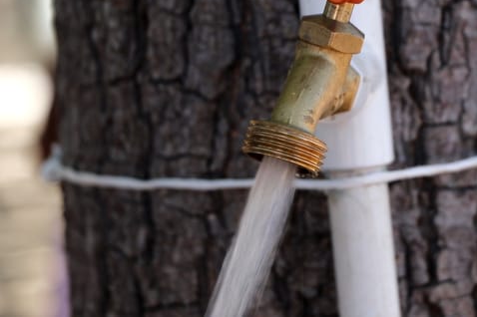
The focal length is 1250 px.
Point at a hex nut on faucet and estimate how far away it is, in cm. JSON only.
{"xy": [331, 34], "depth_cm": 42.2}
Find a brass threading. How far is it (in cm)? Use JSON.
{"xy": [285, 146], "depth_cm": 40.5}
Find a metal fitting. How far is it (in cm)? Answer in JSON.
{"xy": [310, 91], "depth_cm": 42.0}
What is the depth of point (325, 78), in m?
0.425
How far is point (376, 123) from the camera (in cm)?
46.9
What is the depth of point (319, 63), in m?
0.426
